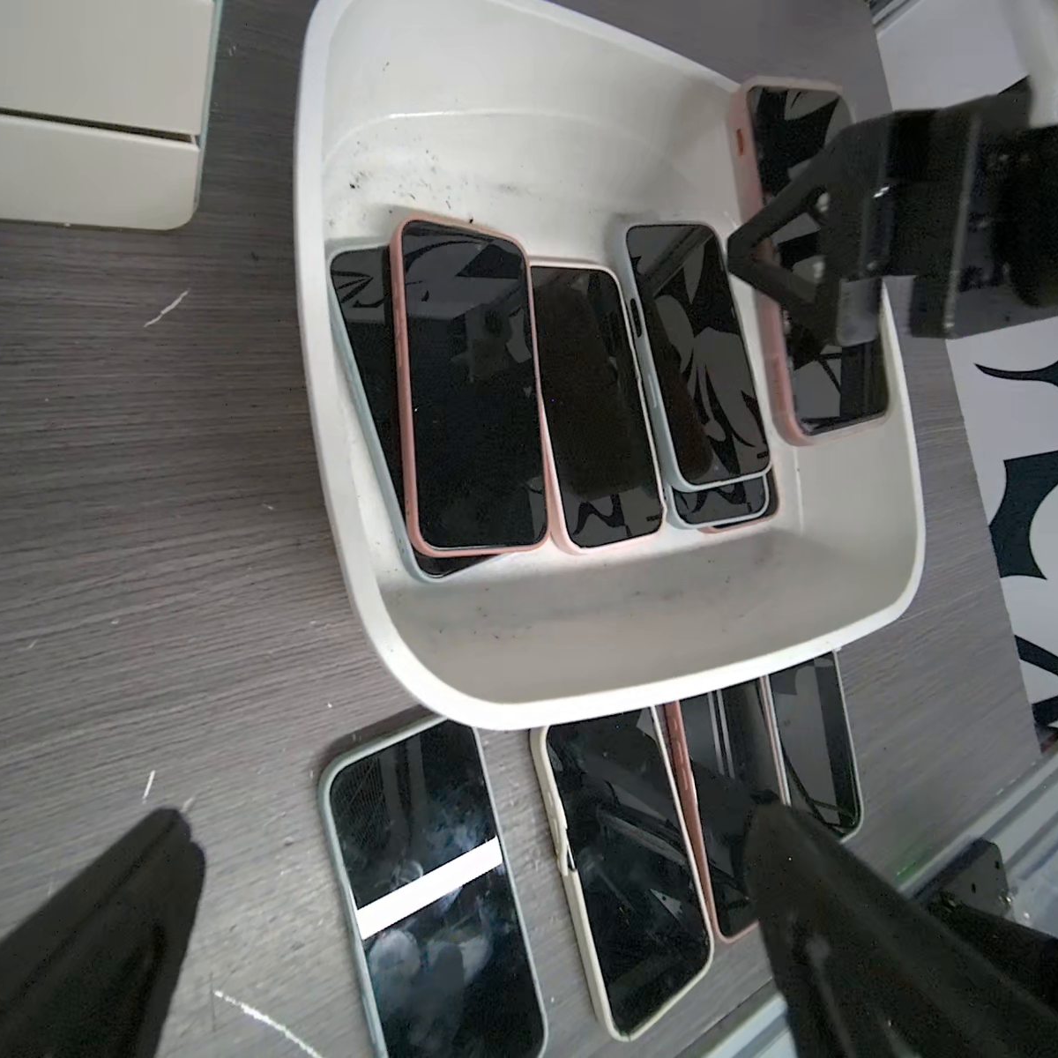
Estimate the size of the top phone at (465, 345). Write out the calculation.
Physical span ≈ 14.8 cm
Edges: (457, 225), (479, 553)
Span in pixels = √((479 − 457)² + (553 − 225)²) = 329 px
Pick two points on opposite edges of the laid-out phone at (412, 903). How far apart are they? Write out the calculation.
Physical span ≈ 7.3 cm
Edges: (349, 918), (510, 881)
Span in pixels = √((510 − 349)² + (918 − 881)²) = 165 px
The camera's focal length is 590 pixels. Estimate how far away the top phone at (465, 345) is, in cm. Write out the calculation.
Distance = focal length × physical span ÷ span in pixels = 590 × 14.8 ÷ 329 = 26.5 cm
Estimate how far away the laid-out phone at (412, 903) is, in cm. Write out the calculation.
Distance = focal length × physical span ÷ span in pixels = 590 × 7.3 ÷ 165 = 26.1 cm
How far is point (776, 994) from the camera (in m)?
0.344
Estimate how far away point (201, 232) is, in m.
0.253
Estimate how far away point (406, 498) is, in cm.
26.3
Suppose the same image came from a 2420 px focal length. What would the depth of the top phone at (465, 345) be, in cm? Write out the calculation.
Distance = focal length × physical span ÷ span in pixels = 2420 × 14.8 ÷ 329 = 108.9 cm
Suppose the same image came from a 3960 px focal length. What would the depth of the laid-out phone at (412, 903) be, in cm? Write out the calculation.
Distance = focal length × physical span ÷ span in pixels = 3960 × 7.3 ÷ 165 = 175.2 cm
